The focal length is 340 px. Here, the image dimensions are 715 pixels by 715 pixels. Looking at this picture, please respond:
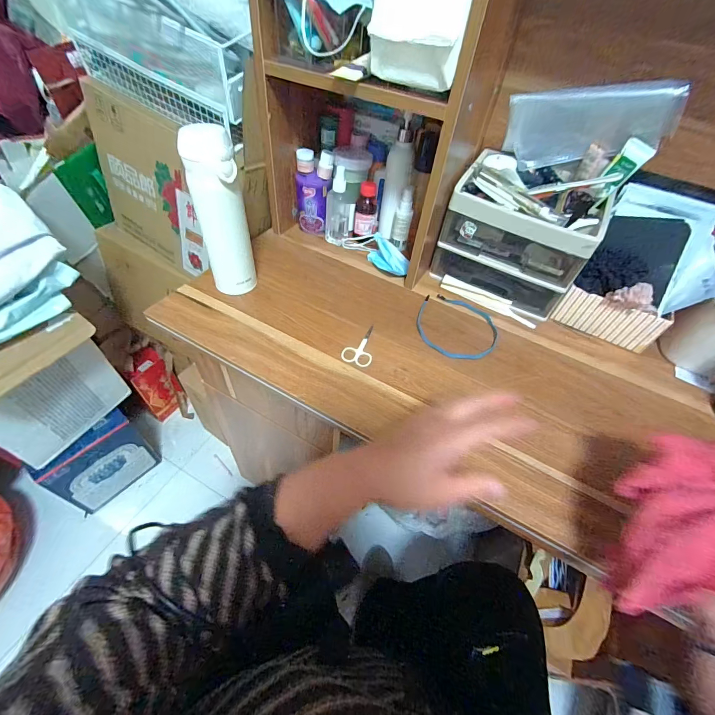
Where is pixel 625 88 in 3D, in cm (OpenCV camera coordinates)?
(33.4, -33.6, 42.7)

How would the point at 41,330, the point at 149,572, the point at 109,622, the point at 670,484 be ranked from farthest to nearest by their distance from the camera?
1. the point at 41,330
2. the point at 670,484
3. the point at 149,572
4. the point at 109,622

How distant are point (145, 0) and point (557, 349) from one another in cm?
71.0

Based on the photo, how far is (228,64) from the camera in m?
0.507

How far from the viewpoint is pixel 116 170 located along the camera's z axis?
0.687 meters

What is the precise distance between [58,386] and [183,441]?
438mm

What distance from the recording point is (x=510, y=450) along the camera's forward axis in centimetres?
41.1

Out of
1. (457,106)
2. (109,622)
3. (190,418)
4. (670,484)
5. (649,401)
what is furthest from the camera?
(190,418)

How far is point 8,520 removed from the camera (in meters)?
0.827

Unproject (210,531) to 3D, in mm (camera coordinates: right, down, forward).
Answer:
(-115, 136, 268)

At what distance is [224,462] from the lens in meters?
1.113

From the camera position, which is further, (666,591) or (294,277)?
(294,277)

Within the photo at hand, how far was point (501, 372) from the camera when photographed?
488mm

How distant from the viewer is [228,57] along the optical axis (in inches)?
19.76

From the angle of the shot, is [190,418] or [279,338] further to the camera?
[190,418]

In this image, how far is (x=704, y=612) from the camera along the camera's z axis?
0.249 metres

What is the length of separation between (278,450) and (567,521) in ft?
1.602

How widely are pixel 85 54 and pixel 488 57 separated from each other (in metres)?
0.639

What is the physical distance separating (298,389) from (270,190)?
37.9 cm

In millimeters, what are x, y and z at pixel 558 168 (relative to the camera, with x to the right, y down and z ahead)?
(316, -297, 539)

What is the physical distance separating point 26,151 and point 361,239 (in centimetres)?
64.1

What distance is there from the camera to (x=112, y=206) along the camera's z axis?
74.8 cm

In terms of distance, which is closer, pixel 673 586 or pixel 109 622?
pixel 109 622
